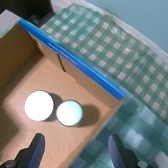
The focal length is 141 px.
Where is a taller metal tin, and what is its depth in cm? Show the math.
Location: (69, 113)
Edge pixels: (59, 105), (81, 120)
Span in the image = sqrt((81 - 59)**2 + (120 - 105)**2) = 27 px
Physical span ~ 4.2 cm
Distance = focal length * physical span / span in the image = 141 * 4.2 / 27 = 21.9 cm
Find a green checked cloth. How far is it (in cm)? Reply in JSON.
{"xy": [139, 72], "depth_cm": 62.7}
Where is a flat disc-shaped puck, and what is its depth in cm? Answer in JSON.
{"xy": [38, 105], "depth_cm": 26.4}
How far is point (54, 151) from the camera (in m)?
0.28
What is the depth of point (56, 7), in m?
0.94
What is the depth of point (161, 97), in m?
0.62
